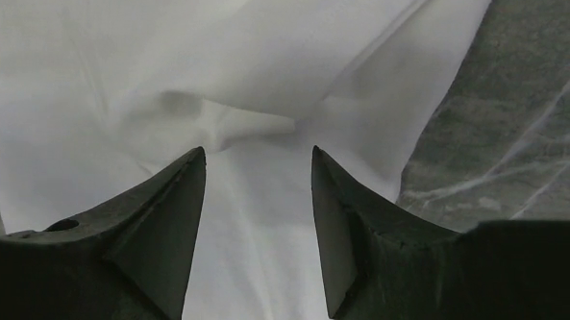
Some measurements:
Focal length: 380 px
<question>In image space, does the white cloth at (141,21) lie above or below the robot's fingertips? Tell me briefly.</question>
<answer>In the frame, the white cloth at (141,21) is above the robot's fingertips.</answer>
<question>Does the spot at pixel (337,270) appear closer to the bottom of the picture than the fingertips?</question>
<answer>Yes.</answer>
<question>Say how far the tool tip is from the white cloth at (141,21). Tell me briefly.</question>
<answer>The gap is 7.8 cm.</answer>
